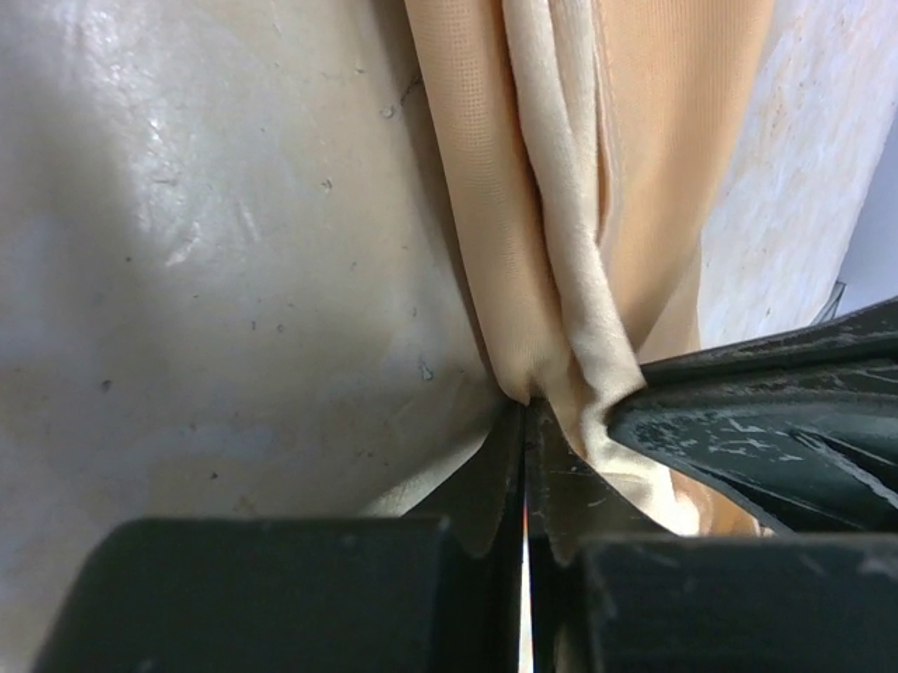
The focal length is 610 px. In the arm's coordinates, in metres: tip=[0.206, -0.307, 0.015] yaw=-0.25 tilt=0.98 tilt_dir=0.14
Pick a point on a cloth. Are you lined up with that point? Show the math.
Cloth: pixel (588, 91)
Going straight down, the gripper lands at: (526, 415)
Error right in the image: about 0.009 m
Error up in the image: about 0.075 m
Image right, in the arm's axes = (cos(yaw), sin(yaw)) = (cos(-0.25), sin(-0.25)) = (0.969, -0.247)
Image up, in the arm's axes = (-sin(yaw), cos(yaw)) = (0.247, 0.969)
Move = error right * image right + error up * image up = 0.009 * (0.969, -0.247) + 0.075 * (0.247, 0.969) = (0.027, 0.070) m
Target = tip + move = (0.206, -0.307) + (0.027, 0.070) = (0.233, -0.237) m
Length of the move = sqrt(0.027^2 + 0.070^2) = 0.075 m
Lined up (within 0.02 m)? 0.075 >= 0.02, so no
